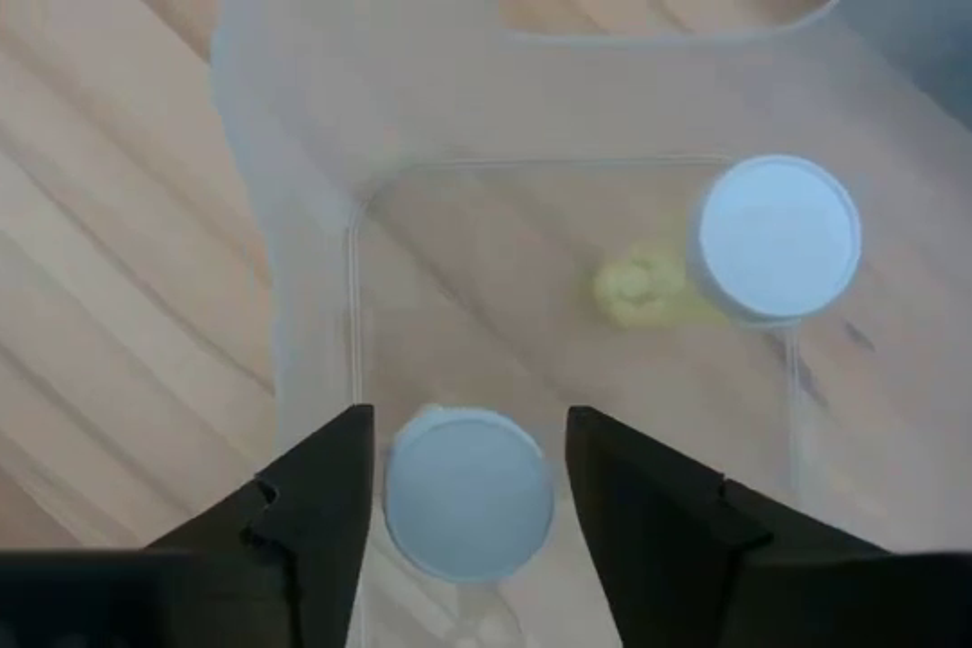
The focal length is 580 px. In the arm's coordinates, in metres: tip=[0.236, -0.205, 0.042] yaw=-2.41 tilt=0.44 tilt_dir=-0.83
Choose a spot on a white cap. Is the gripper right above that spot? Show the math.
White cap: at (468, 495)
Where the gripper would land: (478, 425)
Error right in the image ≈ -0.003 m
Error up in the image ≈ -0.009 m
Image right, in the arm's axes = (cos(yaw), sin(yaw)) = (cos(-2.41), sin(-2.41)) = (-0.744, -0.668)
Image up, in the arm's axes = (-sin(yaw), cos(yaw)) = (0.668, -0.744)
Move = error right × image right + error up × image up = -0.003 × (-0.744, -0.668) + (-0.009) × (0.668, -0.744) = (-0.004, 0.009) m
Goal = tip + move = (0.236, -0.205) + (-0.004, 0.009) = (0.232, -0.196) m
Length of the move = √((-0.004)² + 0.009²) = 0.010 m
Lined up (within 0.02 m)? 0.010 < 0.02, so yes
